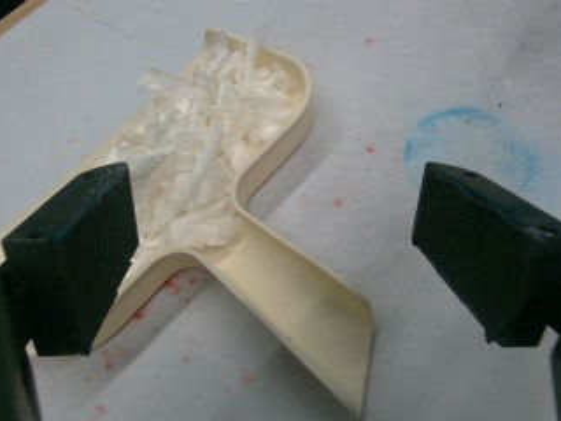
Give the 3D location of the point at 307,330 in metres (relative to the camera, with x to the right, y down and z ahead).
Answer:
(0.009, 0.042, 0.134)

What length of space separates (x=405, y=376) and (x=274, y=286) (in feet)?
0.17

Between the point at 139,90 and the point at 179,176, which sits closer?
the point at 179,176

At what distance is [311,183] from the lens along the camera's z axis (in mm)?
165

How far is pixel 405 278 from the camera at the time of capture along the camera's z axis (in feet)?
0.44

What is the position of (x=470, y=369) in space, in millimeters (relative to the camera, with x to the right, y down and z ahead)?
(57, 48, 117)

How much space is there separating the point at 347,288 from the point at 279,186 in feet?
0.18

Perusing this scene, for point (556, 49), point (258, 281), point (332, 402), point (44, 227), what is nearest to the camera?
point (44, 227)

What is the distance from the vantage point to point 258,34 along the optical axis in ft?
0.63

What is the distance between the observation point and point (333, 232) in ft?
0.49

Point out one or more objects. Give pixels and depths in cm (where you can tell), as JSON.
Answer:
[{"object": "cream dustpan", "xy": [235, 228], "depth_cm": 15.9}, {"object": "faint blue ring", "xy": [470, 146]}]

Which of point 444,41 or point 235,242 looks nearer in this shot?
point 235,242

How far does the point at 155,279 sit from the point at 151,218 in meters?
0.03

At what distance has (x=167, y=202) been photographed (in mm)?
159

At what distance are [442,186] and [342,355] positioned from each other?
68 millimetres

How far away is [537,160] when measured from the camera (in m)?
0.15

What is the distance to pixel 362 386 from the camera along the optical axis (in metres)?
0.12

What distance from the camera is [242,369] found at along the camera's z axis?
132mm
